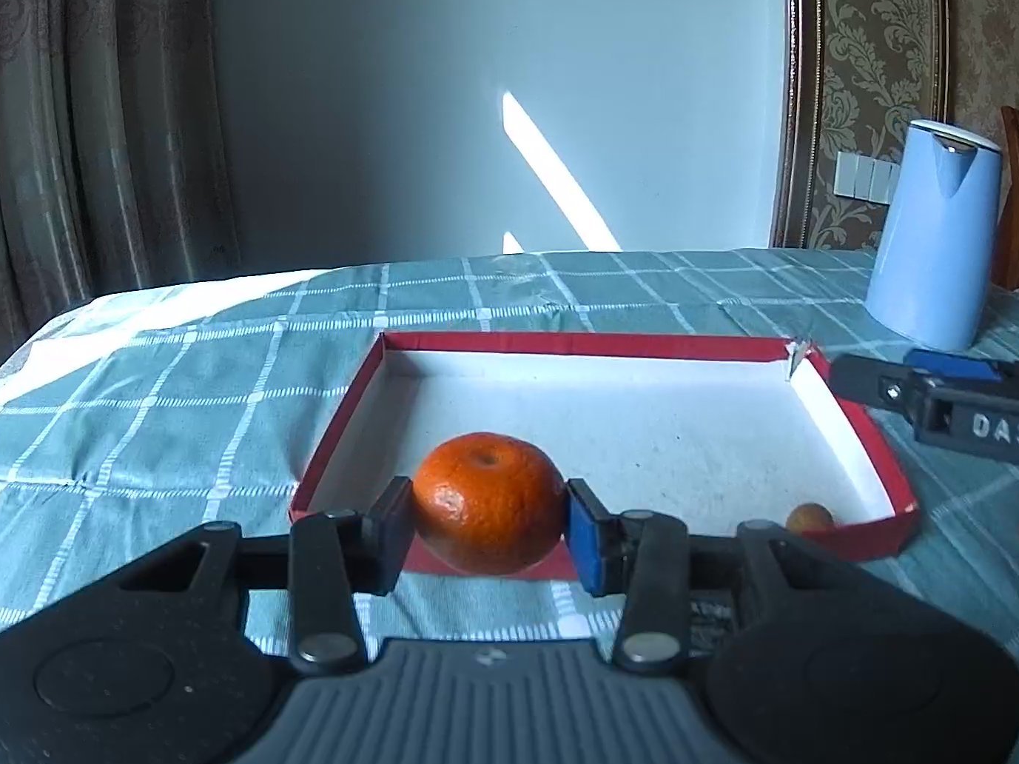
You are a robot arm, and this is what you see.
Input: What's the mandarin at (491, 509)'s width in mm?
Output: 36
